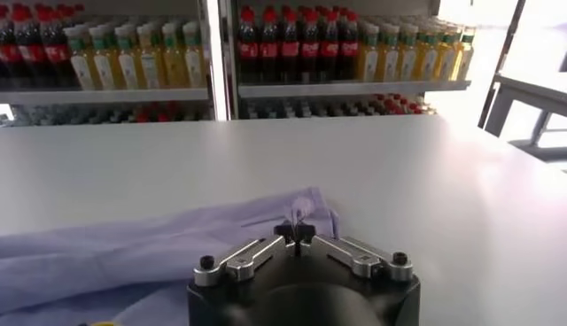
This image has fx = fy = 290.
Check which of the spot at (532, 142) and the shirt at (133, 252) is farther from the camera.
The spot at (532, 142).
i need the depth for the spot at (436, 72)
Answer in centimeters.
111.1 cm.
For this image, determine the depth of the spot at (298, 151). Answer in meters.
0.440 m.
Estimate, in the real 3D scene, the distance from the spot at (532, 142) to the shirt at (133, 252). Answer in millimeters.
2772 mm.
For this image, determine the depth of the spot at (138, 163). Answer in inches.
16.0 in.
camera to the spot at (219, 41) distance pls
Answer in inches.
34.0 in.
